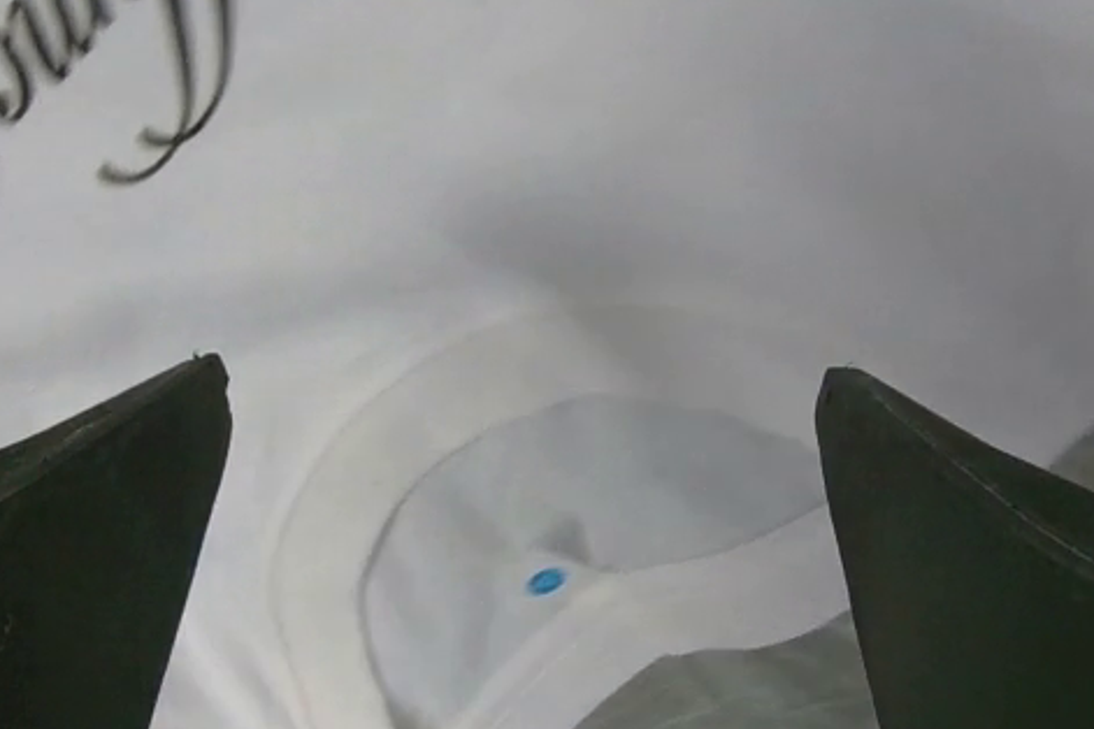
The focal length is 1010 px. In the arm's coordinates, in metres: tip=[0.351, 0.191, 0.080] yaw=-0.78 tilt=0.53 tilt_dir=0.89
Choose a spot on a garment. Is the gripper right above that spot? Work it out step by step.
Garment: pixel (549, 75)
Spot straight below the gripper: (551, 241)
Gap right in the image ≈ 0.000 m
Gap up in the image ≈ 0.035 m
Image right, in the arm's axes = (cos(yaw), sin(yaw)) = (cos(-0.78), sin(-0.78)) = (0.711, -0.703)
Image up, in the arm's axes = (-sin(yaw), cos(yaw)) = (0.703, 0.711)
Move = gap right * image right + gap up * image up = 0.000 * (0.711, -0.703) + 0.035 * (0.703, 0.711) = (0.025, 0.025) m
Goal = tip + move = (0.351, 0.191) + (0.025, 0.025) = (0.376, 0.216) m
Length of the move = sqrt(0.025^2 + 0.025^2) = 0.035 m
Lined up (within 0.02 m)? 0.035 >= 0.02, so no
